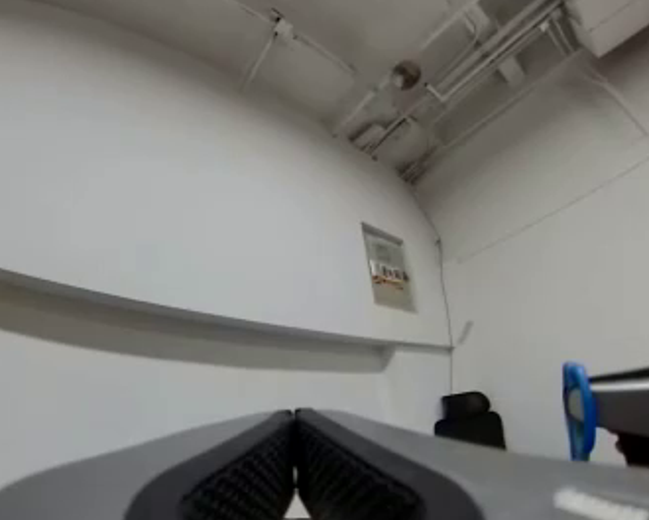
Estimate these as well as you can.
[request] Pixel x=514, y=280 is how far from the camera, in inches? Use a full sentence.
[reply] Pixel x=514, y=280 appears at a camera distance of 75.9 in.
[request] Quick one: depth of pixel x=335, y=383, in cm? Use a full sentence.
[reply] Along the camera's viewing axis, pixel x=335, y=383 is 141.9 cm out.
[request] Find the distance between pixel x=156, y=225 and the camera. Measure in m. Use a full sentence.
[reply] In camera coordinates, pixel x=156, y=225 has a depth of 0.965 m.
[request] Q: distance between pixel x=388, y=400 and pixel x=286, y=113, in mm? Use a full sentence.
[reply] Taking depth into account, pixel x=388, y=400 and pixel x=286, y=113 are 1901 mm apart.
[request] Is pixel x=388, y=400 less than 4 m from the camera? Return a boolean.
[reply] True
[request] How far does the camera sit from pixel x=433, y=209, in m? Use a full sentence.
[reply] The distance between the lens and pixel x=433, y=209 is 2.491 m.
